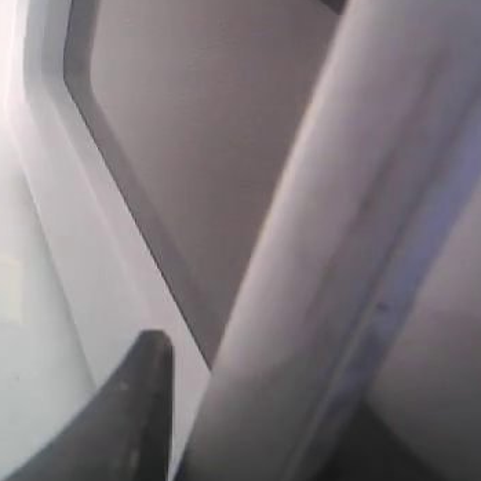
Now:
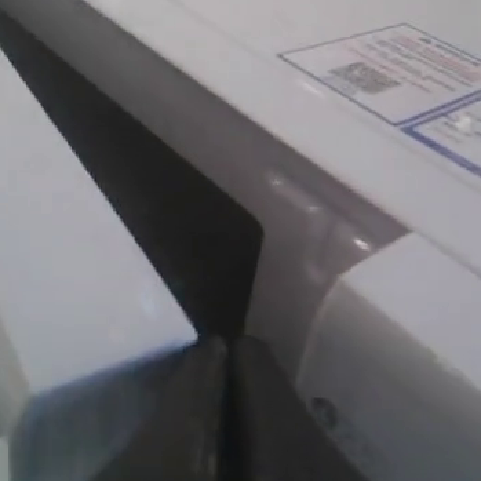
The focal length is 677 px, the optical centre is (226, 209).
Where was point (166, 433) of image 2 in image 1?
on the gripper
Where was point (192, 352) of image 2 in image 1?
on the gripper
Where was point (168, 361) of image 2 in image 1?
moved
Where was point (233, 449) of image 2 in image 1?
on the gripper
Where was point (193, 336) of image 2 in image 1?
moved
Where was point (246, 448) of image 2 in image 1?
on the gripper
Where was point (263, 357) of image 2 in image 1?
on the gripper
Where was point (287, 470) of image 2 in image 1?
on the gripper
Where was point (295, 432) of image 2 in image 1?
on the gripper
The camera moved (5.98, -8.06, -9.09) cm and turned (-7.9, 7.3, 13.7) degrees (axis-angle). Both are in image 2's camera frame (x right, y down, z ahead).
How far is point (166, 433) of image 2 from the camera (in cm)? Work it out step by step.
In image 1: it moves with the camera, so can't triangulate
Depth by eye ≈ 8.4 cm
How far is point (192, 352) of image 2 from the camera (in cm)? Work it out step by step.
In image 1: it moves with the camera, so can't triangulate
Depth by eye ≈ 10.6 cm
